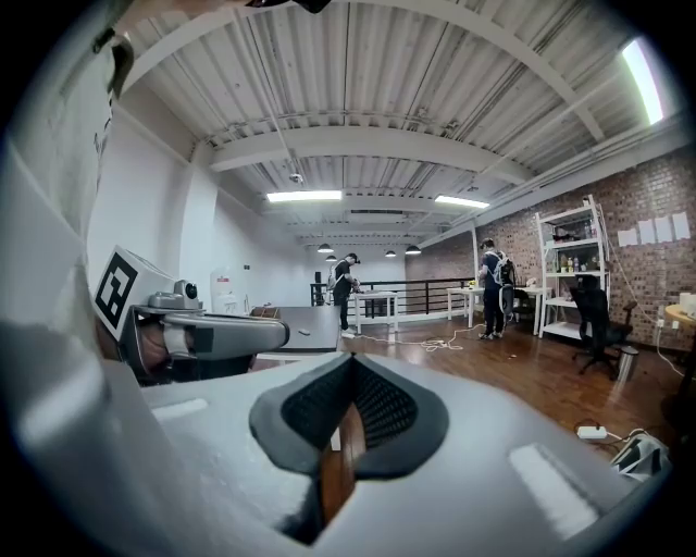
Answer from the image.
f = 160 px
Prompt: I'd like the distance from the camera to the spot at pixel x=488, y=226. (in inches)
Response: 132.3 inches

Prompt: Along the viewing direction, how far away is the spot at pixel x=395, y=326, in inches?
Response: 123.5 inches

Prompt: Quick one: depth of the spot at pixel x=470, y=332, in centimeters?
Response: 253.4 centimeters

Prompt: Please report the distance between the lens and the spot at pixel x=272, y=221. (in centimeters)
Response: 418.9 centimeters

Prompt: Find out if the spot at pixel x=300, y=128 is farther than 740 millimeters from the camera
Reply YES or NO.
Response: YES

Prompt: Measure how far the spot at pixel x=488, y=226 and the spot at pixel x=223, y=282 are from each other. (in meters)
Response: 5.652 meters

